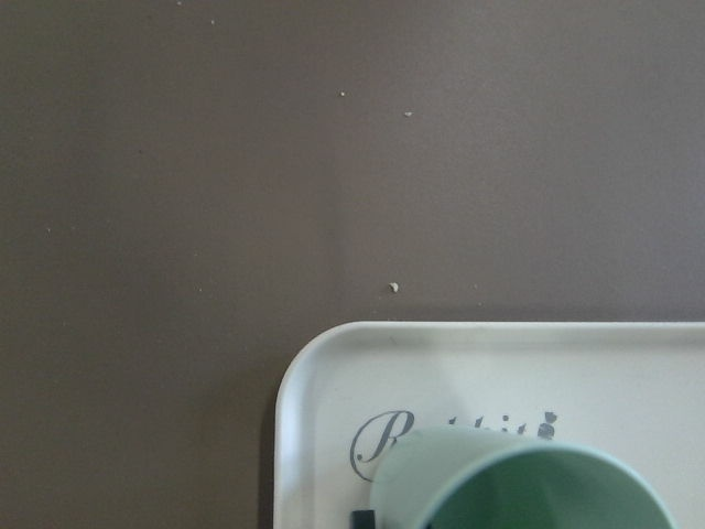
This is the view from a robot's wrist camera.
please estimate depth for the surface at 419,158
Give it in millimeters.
Somewhere near 246 millimeters.
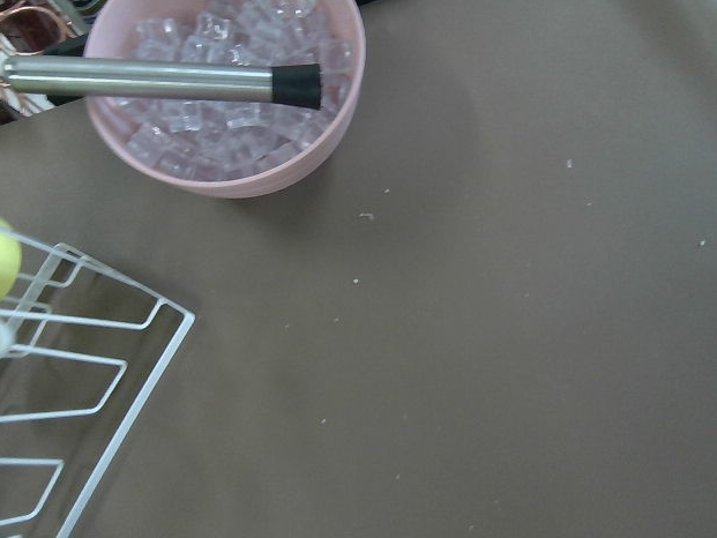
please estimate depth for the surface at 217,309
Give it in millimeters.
Somewhere near 423 millimeters.
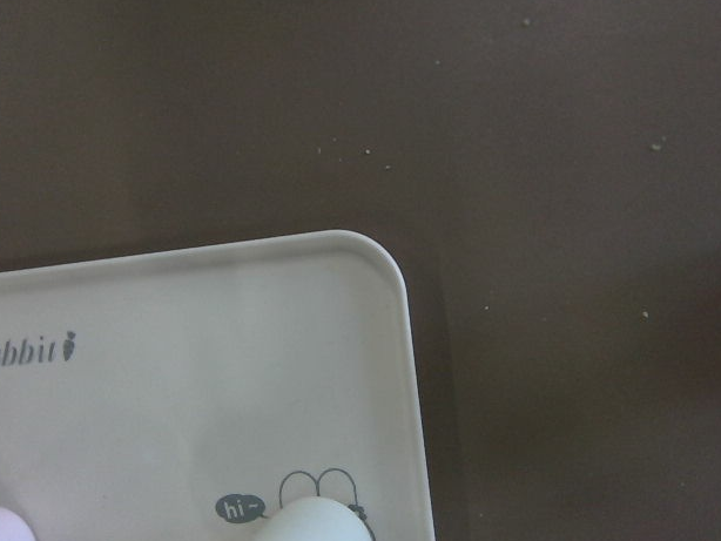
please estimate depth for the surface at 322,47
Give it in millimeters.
Somewhere near 275 millimeters.
